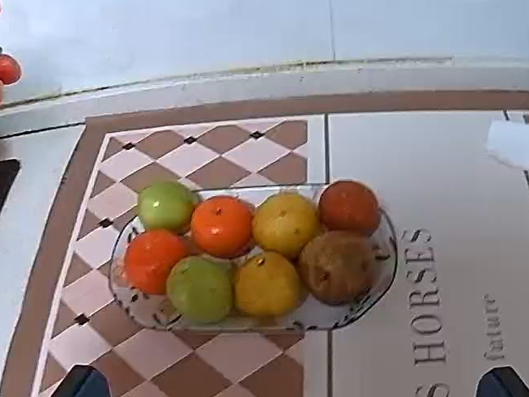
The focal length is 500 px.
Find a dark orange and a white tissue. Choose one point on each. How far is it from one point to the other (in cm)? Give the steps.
Dark orange: pixel (223, 219), depth ~ 45.3 cm
White tissue: pixel (521, 147), depth ~ 51.9 cm
Gap across the image ~ 33.3 cm
Depth gap = 51.9 - 45.3 = 6.6 cm
Distance = sqrt(gap across the image**2 + depth gap**2) = sqrt(33.3**2 + 6.6**2) = 33.9 cm
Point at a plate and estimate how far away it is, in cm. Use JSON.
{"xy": [152, 311], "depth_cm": 45.1}
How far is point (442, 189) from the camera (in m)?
0.511
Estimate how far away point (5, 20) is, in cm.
50.6
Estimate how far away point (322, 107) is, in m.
0.599
